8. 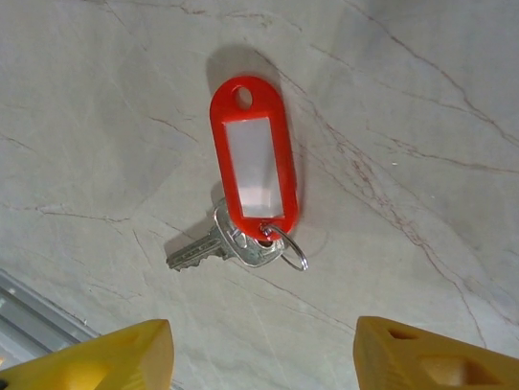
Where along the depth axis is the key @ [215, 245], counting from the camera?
131 mm.

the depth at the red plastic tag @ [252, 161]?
111 mm.

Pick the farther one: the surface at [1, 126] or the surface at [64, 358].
The surface at [1, 126].

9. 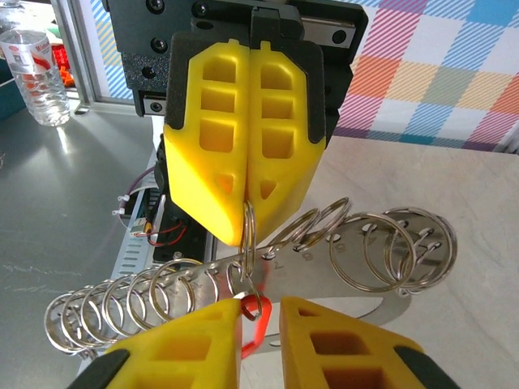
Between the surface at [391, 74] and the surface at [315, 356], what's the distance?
733 mm.

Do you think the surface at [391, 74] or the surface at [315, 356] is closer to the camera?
The surface at [315, 356].

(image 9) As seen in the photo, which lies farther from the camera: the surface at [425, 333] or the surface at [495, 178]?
The surface at [495, 178].

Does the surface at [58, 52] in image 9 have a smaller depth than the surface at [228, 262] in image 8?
No.

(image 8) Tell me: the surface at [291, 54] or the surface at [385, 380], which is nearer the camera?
The surface at [385, 380].

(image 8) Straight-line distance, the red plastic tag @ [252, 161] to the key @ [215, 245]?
36 mm.

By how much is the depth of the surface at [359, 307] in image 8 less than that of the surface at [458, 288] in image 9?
359 mm.

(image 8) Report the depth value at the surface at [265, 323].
139 mm.

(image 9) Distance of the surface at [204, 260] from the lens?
451 mm.

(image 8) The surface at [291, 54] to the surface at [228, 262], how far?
73 mm.

